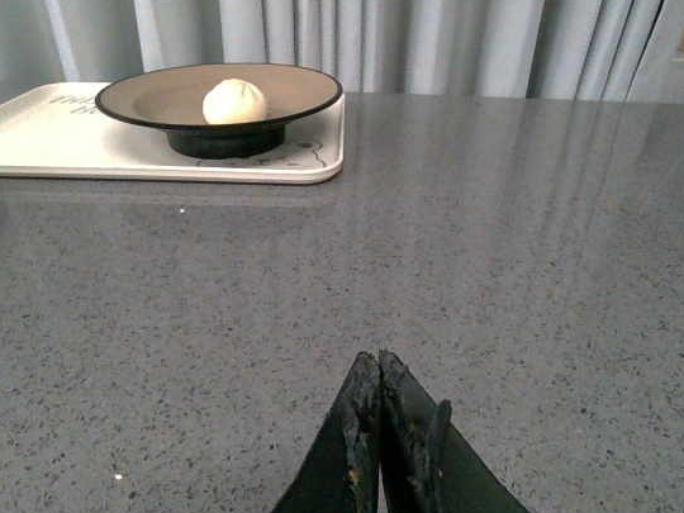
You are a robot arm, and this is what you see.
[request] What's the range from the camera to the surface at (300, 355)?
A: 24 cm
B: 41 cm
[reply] A
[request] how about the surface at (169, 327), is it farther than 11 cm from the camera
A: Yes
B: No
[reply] A
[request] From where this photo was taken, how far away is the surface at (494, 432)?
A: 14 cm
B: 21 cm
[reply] B
